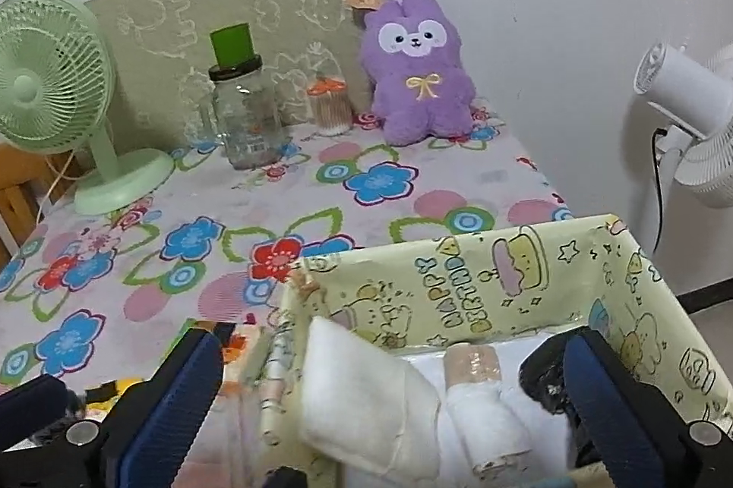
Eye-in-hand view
Question: Which has the shorter real-world length, the purple plush bunny or the white cloth seen at (368, 412)? Format: JSON
Answer: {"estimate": "white cloth"}

Question: Compared with the purple plush bunny, is the pale yellow cartoon-print fabric box seen at (494, 285) farther from the camera or closer to it? Format: JSON
Answer: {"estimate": "closer"}

Question: Horizontal direction for moving the white cloth seen at (368, 412) to the pale yellow cartoon-print fabric box seen at (494, 285)? (left/right)
Format: JSON
Answer: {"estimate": "right"}

Question: As the camera sees it, how much left or right, up or down, and forward or back does the white cloth seen at (368, 412) need to travel to get to the purple plush bunny seen at (410, 42)? (Unit: centimetres) Count left and down and forward as positive. Format: JSON
Answer: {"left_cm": -3.6, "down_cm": -31.8, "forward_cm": 38.6}

Question: The white cloth seen at (368, 412) is the goal: which vertical direction on screen gets the pale yellow cartoon-print fabric box seen at (494, 285) there? Format: JSON
Answer: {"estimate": "down"}

